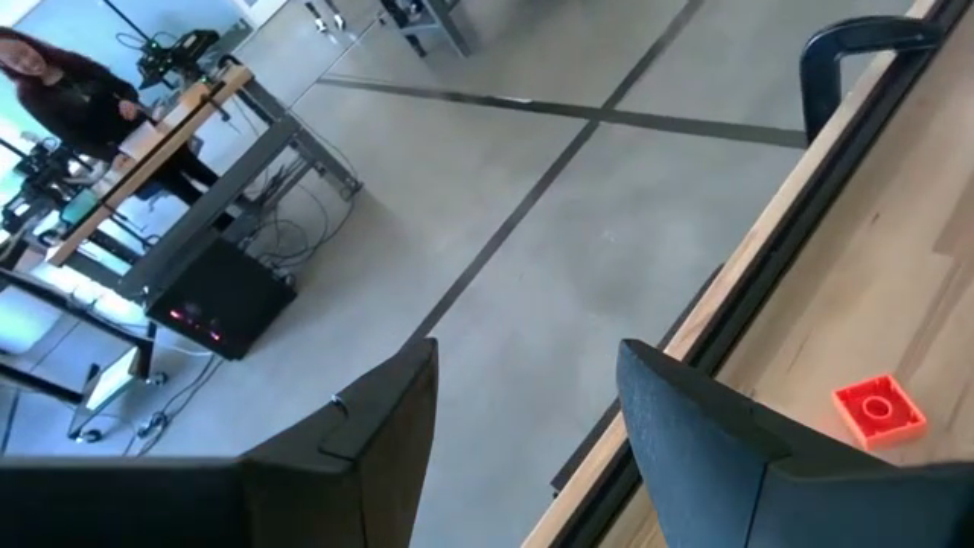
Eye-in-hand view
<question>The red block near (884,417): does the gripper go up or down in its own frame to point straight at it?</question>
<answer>down</answer>
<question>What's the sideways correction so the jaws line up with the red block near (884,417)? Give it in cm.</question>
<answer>21.0 cm right</answer>
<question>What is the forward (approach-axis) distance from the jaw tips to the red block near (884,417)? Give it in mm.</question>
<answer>134 mm</answer>
